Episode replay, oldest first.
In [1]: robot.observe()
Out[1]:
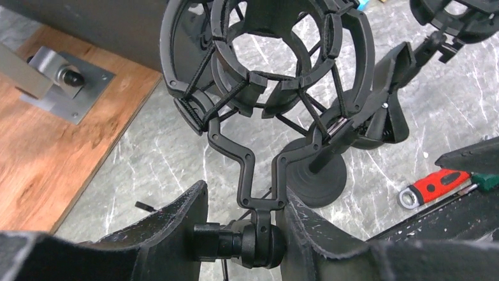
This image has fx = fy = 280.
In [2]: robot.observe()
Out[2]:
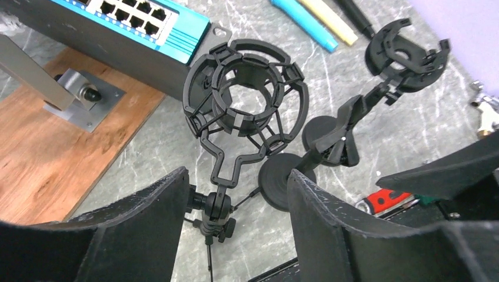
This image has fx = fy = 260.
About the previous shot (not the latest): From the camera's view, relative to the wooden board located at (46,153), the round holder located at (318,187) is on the right.
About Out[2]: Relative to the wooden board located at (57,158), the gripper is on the right.
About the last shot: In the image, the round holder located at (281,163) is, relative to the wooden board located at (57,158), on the right.
